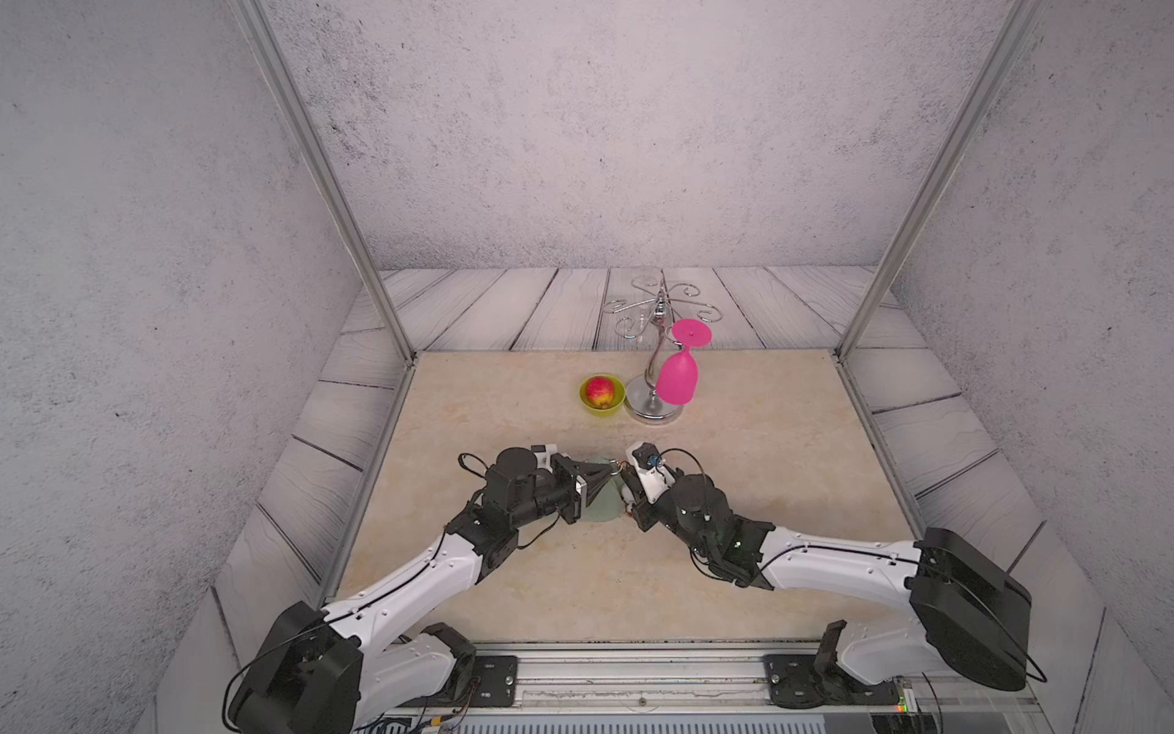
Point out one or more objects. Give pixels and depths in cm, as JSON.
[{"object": "silver metal glass rack", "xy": [659, 300], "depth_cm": 90.6}, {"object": "pink plastic wine glass", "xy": [678, 374], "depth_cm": 91.1}]
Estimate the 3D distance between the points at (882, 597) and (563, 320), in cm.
89.9
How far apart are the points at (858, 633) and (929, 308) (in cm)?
68.5
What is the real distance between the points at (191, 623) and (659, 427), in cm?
85.9
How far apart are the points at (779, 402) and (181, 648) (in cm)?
115.5
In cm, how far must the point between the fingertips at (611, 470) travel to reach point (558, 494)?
11.8
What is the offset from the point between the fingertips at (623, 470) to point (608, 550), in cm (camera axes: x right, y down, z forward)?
-2.4, 17.0, 8.6
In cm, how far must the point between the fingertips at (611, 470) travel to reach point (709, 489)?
20.8
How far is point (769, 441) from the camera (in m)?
1.057
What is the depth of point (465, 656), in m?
0.652
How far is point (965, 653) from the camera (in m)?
0.432
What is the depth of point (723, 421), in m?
1.094
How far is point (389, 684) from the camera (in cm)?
51.9
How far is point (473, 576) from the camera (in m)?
0.574
